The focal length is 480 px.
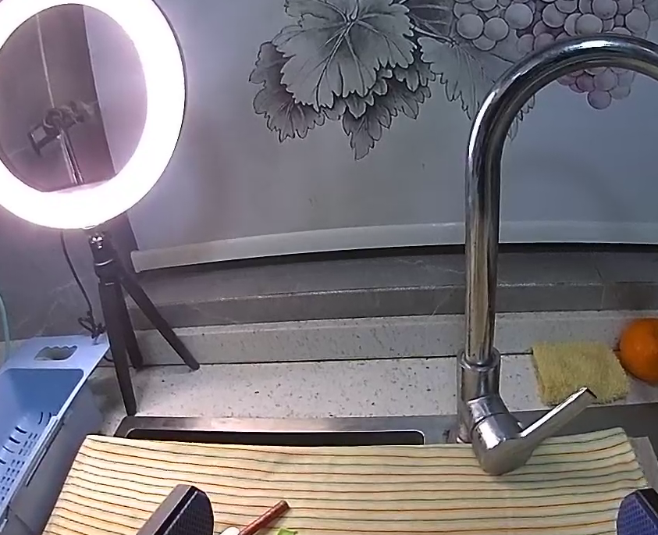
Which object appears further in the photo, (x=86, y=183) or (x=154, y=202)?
(x=154, y=202)

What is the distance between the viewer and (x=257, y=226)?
570 millimetres

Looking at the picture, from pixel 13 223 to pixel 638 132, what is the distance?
776 millimetres

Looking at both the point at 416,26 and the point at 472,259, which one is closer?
the point at 472,259

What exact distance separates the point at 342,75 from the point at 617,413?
1.445 ft

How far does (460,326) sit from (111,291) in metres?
0.386

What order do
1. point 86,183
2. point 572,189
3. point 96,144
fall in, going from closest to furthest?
point 86,183 → point 572,189 → point 96,144

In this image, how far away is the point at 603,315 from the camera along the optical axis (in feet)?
1.547

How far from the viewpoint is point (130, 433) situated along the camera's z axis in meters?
0.499

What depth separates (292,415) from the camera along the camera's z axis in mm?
486

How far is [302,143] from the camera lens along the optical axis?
0.517 meters

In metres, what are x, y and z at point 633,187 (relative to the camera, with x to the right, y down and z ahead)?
(0.335, -0.105, 0.463)

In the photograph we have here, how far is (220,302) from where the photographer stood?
56.2 centimetres

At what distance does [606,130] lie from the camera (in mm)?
442

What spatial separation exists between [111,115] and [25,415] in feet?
1.279

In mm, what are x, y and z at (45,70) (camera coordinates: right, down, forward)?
(-332, -237, 455)

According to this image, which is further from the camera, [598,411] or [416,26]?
[416,26]

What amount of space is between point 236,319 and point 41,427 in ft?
0.979

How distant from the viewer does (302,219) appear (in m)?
0.557

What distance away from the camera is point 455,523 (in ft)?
0.970

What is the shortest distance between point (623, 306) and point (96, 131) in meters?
0.650

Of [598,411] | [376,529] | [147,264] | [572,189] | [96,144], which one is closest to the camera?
[376,529]

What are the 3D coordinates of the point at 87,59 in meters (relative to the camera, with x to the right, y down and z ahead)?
(-0.300, -0.260, 0.496)
